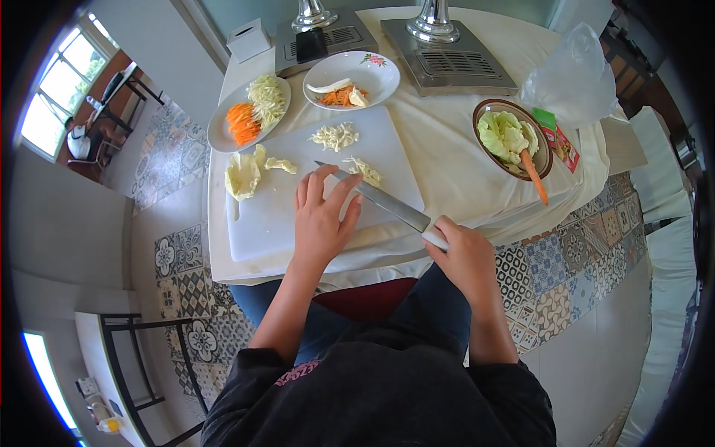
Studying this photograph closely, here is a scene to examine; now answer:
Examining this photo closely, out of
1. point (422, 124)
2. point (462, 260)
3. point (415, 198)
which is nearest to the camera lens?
point (462, 260)

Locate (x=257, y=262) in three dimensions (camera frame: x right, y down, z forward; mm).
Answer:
(-184, 59, 373)

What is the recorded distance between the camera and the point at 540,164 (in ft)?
1.064

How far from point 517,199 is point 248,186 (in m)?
0.503

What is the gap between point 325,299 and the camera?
2.080ft

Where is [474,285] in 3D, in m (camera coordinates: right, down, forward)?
(0.148, 0.073, 0.267)

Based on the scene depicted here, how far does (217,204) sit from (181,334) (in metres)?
1.213

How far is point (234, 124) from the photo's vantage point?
0.395 m

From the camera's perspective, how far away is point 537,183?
28.5cm

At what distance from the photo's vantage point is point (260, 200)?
0.386m

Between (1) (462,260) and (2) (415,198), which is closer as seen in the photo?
(1) (462,260)

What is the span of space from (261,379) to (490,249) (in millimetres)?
348

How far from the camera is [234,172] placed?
36.8 cm

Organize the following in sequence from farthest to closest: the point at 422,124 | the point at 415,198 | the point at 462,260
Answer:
the point at 422,124 → the point at 415,198 → the point at 462,260

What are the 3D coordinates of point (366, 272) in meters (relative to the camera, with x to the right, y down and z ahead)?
(0.024, 0.201, 1.064)

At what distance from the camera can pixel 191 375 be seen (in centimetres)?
92.8

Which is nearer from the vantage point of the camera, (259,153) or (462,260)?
(462,260)

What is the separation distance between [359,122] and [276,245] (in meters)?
0.272

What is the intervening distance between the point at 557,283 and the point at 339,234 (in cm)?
141.3

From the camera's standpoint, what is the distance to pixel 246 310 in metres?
0.487

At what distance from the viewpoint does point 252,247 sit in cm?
37.4

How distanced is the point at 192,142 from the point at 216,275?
1.782 m
